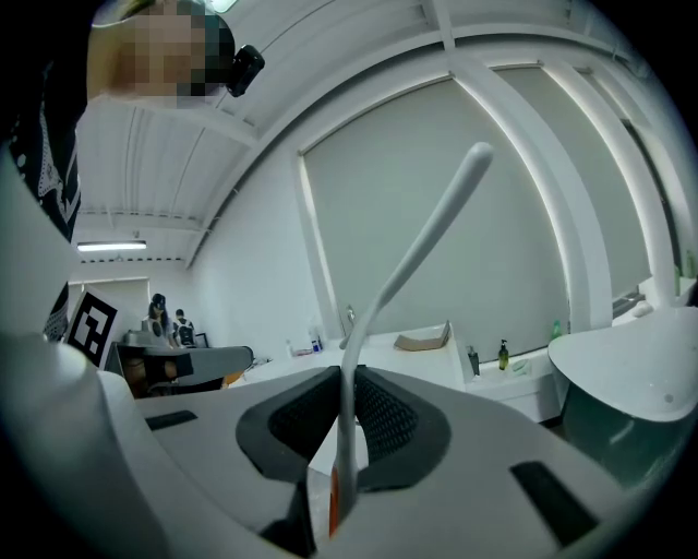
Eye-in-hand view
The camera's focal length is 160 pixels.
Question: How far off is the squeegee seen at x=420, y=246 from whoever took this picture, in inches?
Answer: 3.7 in from the camera.

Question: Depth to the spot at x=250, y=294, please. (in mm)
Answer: I'd say 1550 mm.

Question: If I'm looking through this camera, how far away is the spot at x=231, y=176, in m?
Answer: Looks like 1.468 m.

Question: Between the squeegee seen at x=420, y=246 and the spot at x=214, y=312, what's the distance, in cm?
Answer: Close to 311.9 cm.

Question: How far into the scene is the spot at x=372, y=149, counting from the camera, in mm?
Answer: The camera is 1060 mm from the spot at x=372, y=149.

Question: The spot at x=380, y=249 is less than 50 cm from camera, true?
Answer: no

